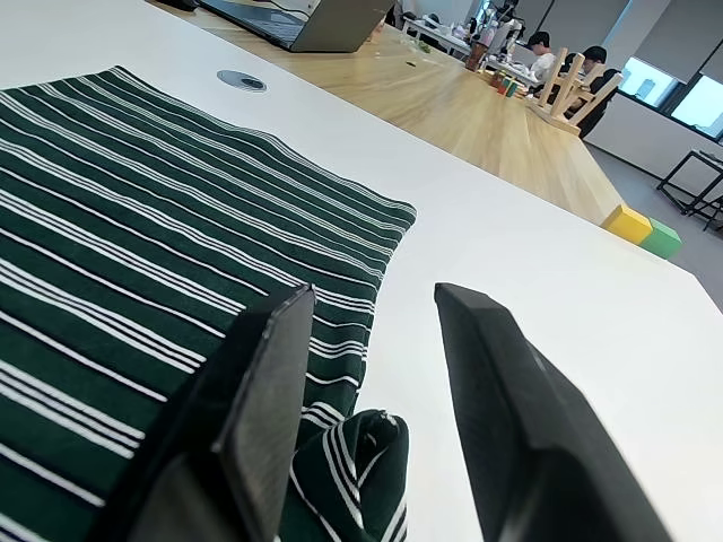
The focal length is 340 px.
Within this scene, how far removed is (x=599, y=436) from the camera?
2.19 inches

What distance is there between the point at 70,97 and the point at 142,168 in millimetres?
110

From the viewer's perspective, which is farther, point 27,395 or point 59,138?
point 59,138

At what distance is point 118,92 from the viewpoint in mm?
313

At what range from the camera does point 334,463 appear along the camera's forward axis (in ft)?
0.423

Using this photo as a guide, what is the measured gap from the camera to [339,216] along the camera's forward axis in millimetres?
307

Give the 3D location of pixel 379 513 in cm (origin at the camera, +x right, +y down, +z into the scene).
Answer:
(0.5, 8.5, 12.8)

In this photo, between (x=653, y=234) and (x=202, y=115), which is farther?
(x=653, y=234)

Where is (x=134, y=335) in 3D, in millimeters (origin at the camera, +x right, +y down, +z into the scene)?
(-109, 23, 162)

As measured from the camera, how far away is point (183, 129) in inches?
12.17

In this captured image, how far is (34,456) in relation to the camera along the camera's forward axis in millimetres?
125

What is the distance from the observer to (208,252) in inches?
8.57

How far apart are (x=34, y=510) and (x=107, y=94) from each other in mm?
334

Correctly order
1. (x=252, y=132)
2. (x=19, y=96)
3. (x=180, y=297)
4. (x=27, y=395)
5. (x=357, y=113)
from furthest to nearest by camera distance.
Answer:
(x=357, y=113)
(x=252, y=132)
(x=19, y=96)
(x=180, y=297)
(x=27, y=395)

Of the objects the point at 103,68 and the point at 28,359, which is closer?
the point at 28,359

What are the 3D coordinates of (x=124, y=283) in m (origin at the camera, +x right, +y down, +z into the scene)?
(-0.125, -0.001, 0.179)

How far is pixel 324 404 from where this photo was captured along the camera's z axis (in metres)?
0.166

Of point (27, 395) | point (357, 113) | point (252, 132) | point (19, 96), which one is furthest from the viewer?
point (357, 113)

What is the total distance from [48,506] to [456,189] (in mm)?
454

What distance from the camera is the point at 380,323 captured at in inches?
9.00

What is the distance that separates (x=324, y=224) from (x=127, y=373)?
18.1 cm

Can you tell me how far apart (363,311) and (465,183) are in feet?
1.069

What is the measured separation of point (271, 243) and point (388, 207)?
14.5 centimetres
